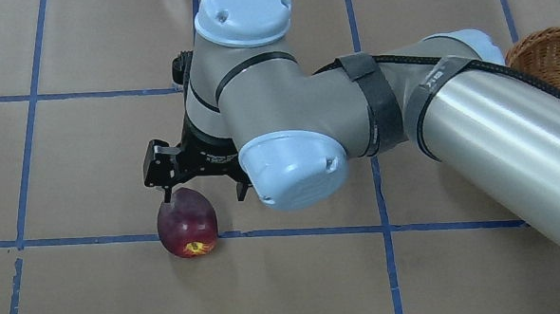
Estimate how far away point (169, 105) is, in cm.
97.8
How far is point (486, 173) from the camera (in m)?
0.437
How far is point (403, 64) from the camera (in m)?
0.519
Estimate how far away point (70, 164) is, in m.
0.942
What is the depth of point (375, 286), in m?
0.840
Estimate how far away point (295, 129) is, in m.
0.502
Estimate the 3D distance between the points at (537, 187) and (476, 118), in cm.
7.6
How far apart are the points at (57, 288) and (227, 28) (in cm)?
45.6
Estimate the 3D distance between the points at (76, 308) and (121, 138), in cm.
25.9
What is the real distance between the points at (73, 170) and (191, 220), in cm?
22.0
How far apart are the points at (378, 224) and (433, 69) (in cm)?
39.8
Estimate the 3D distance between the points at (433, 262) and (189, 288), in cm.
31.6
